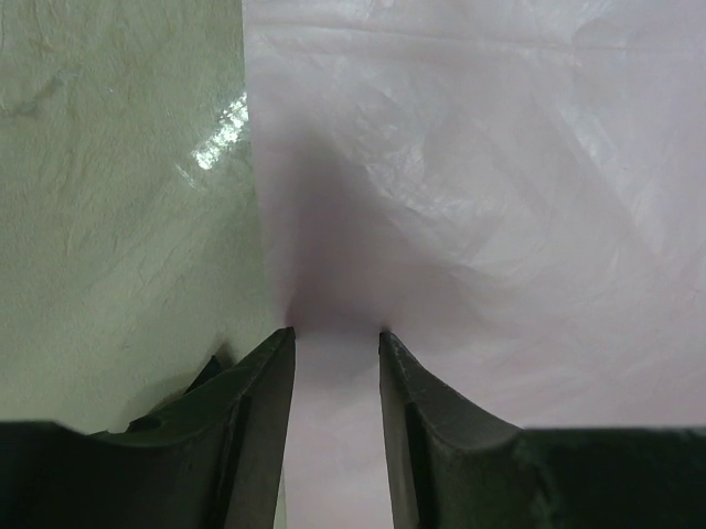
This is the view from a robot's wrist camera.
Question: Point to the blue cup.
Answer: I can't tell, because I don't see any blue cup.

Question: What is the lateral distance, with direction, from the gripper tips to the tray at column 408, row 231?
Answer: The camera can't see the tray from here.

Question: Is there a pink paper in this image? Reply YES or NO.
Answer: YES

